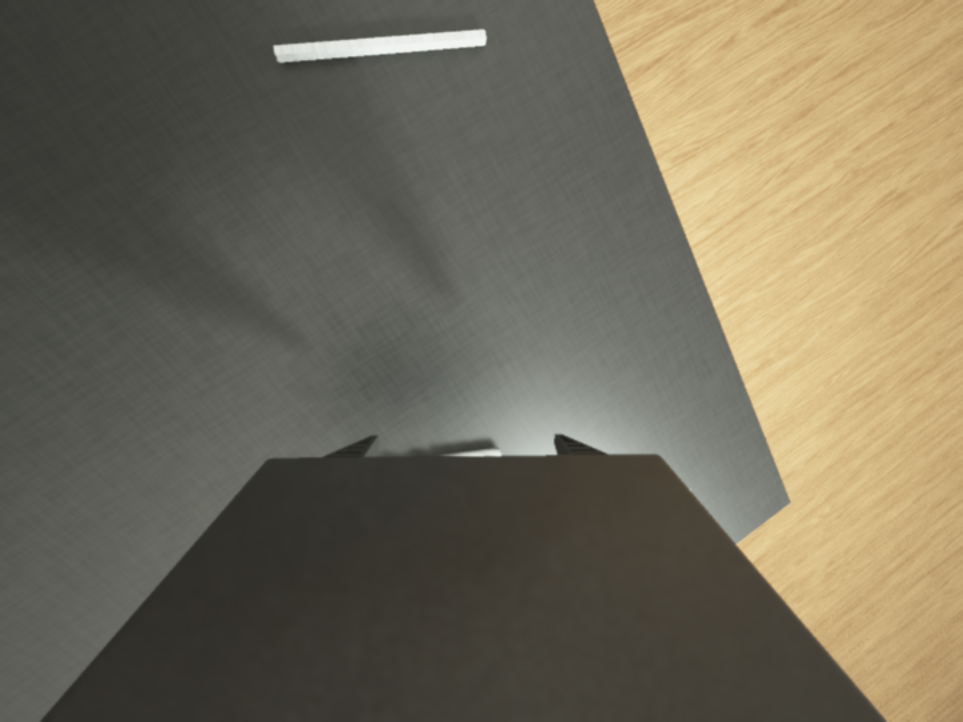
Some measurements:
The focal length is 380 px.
Along the tool's pointing axis, how far past the tip is pixel (662, 186) (inches)? No need to be exact.
3 inches.
what sideways move puts the gripper in line with pixel (662, 186)?
Options: right by 4 inches | left by 4 inches
right by 4 inches
fingertips to the driver bit at (379, 46) under 2.9 inches?
Options: Yes | No
No
From the hand camera, give pixel (380, 278)'s vertical offset from the gripper centerline.
Options: up by 2 inches | down by 2 inches
up by 2 inches
Determine whether pixel (55, 338) is within 3.9 inches of the end-effector fingertips.
Options: Yes | No
No
